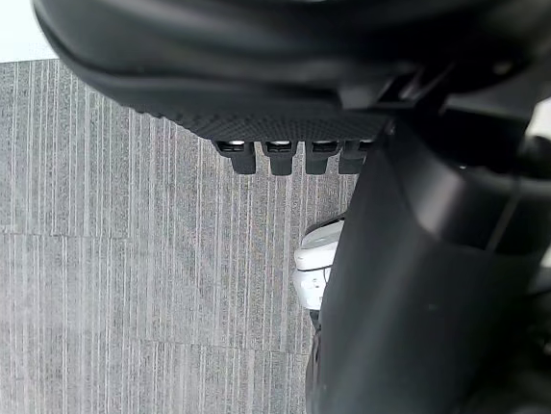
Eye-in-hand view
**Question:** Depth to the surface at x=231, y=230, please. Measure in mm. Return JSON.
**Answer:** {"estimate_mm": 641}

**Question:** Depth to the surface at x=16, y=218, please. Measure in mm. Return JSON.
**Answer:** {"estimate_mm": 711}

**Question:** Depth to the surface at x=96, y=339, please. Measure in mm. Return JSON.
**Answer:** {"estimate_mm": 677}

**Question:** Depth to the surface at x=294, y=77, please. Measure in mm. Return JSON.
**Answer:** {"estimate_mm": 52}

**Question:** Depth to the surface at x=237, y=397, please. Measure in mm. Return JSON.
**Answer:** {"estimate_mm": 629}

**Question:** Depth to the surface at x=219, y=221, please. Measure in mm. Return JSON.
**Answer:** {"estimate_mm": 644}

